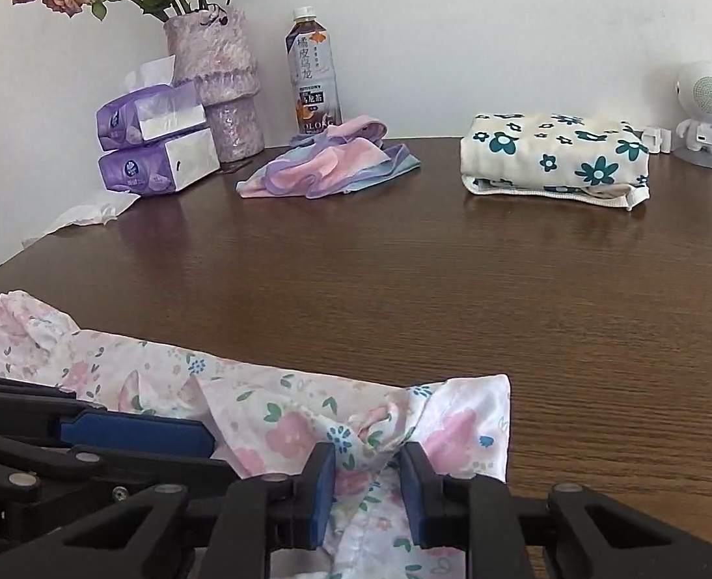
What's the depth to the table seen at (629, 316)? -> Around 228 millimeters.
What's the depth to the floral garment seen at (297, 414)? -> Around 151 millimeters.
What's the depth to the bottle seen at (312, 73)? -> Around 622 millimeters.
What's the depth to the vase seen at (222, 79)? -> Around 626 millimeters.
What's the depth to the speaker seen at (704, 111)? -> Around 451 millimeters.
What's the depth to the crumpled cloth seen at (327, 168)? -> Around 479 millimeters.
